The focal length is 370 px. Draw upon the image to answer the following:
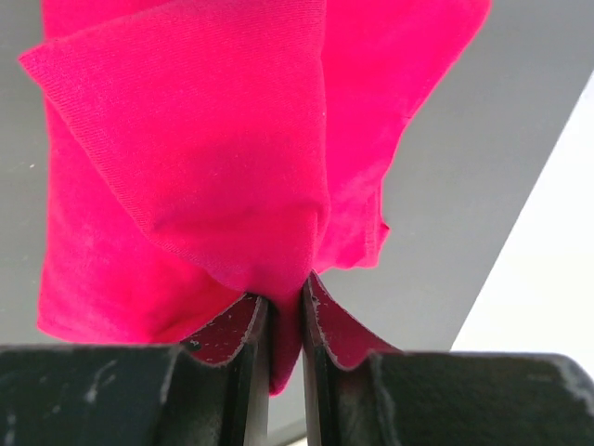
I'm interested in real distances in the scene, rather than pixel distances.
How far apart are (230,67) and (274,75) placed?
0.014m

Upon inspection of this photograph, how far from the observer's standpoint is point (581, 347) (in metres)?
0.392

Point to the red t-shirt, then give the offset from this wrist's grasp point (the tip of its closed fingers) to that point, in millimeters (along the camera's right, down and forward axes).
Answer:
(186,139), offset (-33, -48, -30)

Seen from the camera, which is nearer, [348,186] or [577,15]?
[348,186]

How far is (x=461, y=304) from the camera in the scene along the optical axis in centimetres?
48.5

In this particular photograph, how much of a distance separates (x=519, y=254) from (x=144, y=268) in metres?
0.429

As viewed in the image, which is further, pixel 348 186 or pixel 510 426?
pixel 348 186

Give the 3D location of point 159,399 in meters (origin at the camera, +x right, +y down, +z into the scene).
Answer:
(-0.012, 0.015, 0.031)

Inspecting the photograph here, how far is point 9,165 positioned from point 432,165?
0.296 metres

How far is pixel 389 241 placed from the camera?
345mm

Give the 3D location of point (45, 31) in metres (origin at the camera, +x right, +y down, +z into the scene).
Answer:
(-0.102, -0.079, 0.145)

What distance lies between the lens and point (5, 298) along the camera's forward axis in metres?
0.217

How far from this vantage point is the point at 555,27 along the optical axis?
291 mm

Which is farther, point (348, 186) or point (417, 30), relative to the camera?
point (348, 186)

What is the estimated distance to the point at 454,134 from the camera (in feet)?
1.006

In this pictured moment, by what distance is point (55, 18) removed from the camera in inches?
5.59

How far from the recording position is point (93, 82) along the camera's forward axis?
0.357ft

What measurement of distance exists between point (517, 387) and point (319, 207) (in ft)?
0.331
